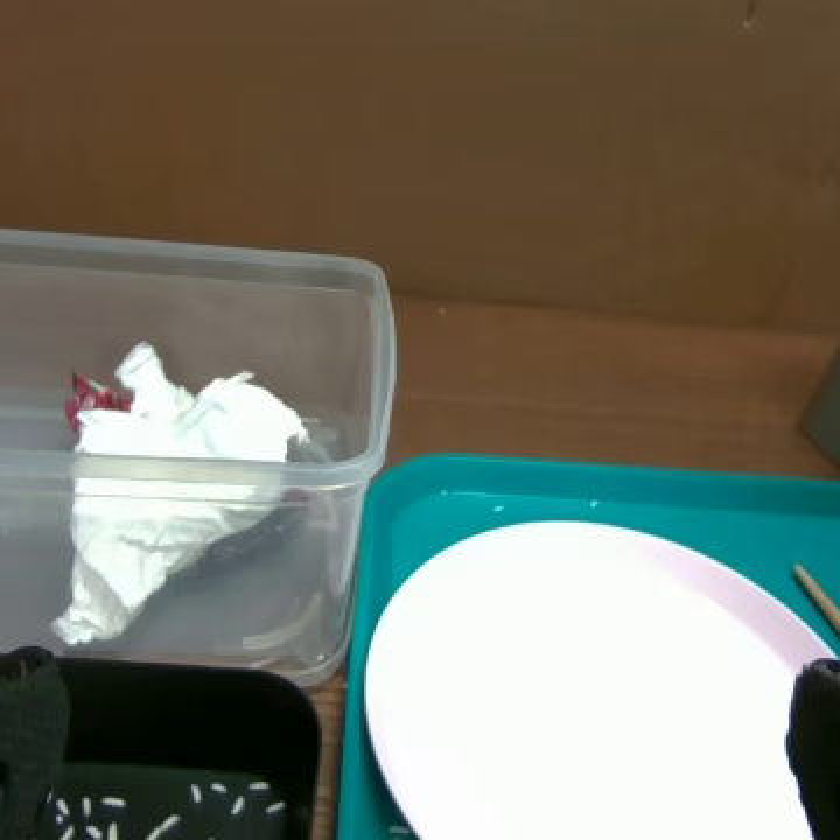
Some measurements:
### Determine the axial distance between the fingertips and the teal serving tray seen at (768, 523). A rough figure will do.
27 cm.

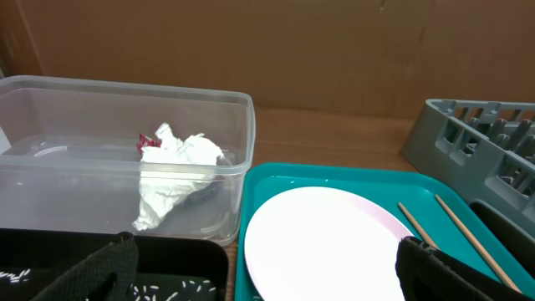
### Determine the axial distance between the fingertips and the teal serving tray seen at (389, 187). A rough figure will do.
27 cm.

